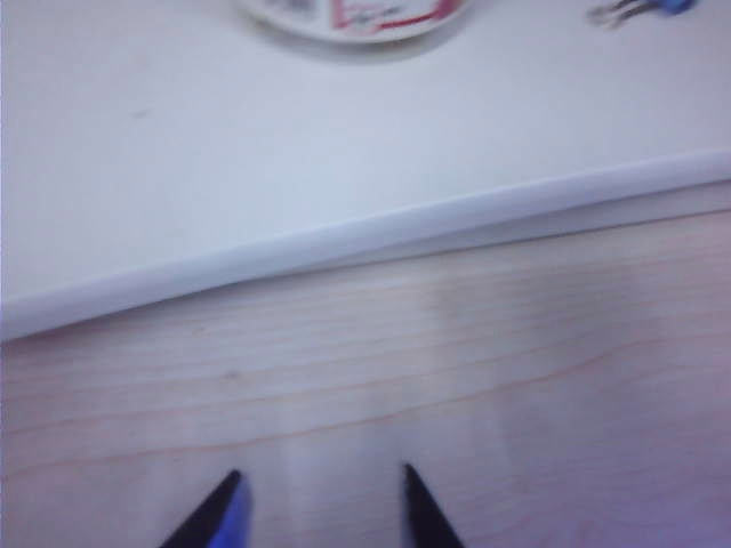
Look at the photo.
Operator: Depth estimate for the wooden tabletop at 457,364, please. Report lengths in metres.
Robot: 0.171 metres.
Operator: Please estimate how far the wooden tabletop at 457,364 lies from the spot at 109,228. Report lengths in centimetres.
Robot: 11.3 centimetres.
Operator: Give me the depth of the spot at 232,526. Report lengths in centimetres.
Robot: 8.5 centimetres.
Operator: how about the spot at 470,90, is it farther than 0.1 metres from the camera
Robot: Yes.
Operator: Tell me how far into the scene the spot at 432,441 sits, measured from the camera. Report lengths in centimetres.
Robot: 15.7 centimetres.
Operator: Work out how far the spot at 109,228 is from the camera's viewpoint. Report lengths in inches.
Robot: 5.7 inches.
